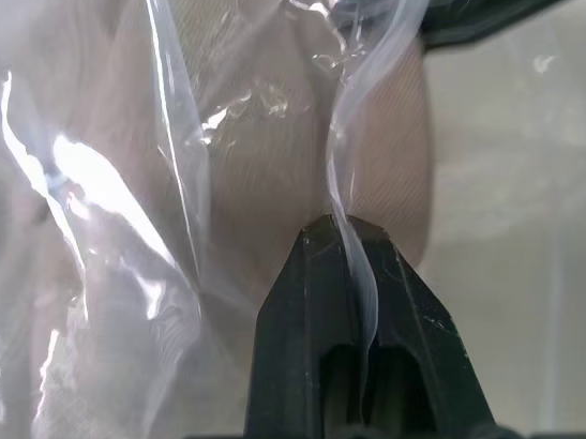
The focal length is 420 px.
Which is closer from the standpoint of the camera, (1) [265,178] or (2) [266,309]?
(2) [266,309]

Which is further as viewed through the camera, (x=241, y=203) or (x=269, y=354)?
(x=241, y=203)

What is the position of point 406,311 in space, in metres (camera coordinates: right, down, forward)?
(0.018, 0.015, 0.067)

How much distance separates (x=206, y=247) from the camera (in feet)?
0.316

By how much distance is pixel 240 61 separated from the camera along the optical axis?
0.101 metres

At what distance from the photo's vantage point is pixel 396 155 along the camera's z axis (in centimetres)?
9.4

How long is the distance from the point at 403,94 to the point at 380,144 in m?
0.013

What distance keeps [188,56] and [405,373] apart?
84 millimetres

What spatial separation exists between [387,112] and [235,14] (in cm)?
4.5

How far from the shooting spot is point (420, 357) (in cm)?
6.1

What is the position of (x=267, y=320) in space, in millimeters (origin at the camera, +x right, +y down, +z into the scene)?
(-4, 16, 66)

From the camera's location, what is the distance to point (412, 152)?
0.313 ft

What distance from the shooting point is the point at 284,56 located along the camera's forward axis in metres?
0.101

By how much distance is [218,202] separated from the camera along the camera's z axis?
95mm

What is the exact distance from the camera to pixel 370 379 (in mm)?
65

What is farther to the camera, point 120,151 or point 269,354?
point 120,151

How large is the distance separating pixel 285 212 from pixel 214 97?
0.032m

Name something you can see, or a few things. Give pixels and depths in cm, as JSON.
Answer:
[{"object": "cap", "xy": [282, 134], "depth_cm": 9.5}]
